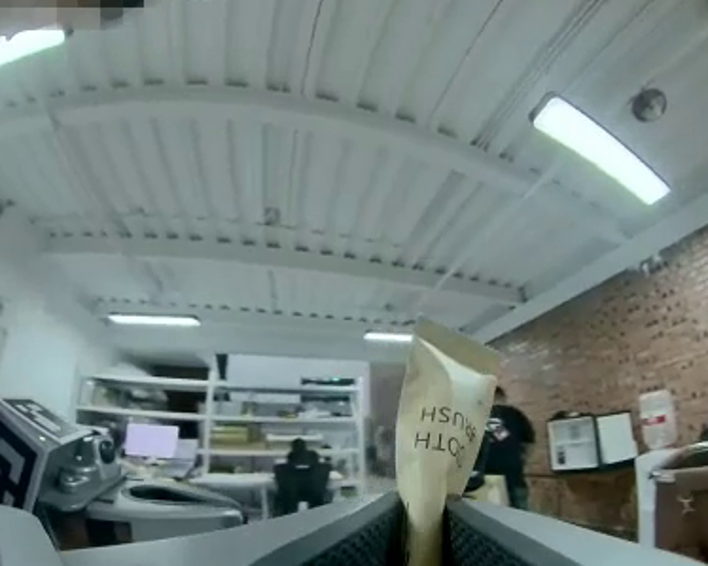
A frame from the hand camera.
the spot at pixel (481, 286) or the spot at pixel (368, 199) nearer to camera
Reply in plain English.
In this photo, of the spot at pixel (481, 286) and the spot at pixel (368, 199), the one closer to the camera is the spot at pixel (368, 199).
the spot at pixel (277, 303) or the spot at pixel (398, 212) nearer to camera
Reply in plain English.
In this photo, of the spot at pixel (277, 303) and the spot at pixel (398, 212), the one closer to the camera is the spot at pixel (398, 212).
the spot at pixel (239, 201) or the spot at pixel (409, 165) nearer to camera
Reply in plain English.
In this photo, of the spot at pixel (239, 201) and the spot at pixel (409, 165), the one closer to the camera is the spot at pixel (409, 165).
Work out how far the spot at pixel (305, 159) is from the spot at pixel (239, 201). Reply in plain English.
The segment joining the spot at pixel (305, 159) and the spot at pixel (239, 201) has a length of 1.01 meters.
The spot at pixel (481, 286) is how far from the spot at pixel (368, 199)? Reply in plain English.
Going straight from the spot at pixel (368, 199) to the spot at pixel (481, 286) covers 2.56 meters.
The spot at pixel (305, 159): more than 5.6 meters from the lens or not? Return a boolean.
false
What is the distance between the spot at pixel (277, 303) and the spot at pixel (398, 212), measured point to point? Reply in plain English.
The actual distance between the spot at pixel (277, 303) and the spot at pixel (398, 212) is close to 3.24 meters.
